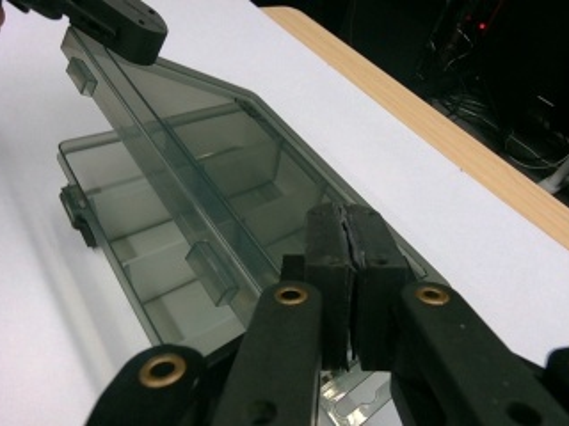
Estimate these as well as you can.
Tell me how far into the scene the point at (52, 196) sits, measured from the camera.

256mm.

Could you tell me how far apart the point at (537, 240) and the point at (114, 164) really are?

326mm.

How far does the camera sit from the point at (537, 240)?

304mm.

Which is nearer to the camera, would you say: the point at (168, 288) or the point at (354, 249)?

The point at (354, 249).

Looking at this photo, would you say the point at (404, 331) is nearer to the camera than the point at (114, 164)?

Yes.

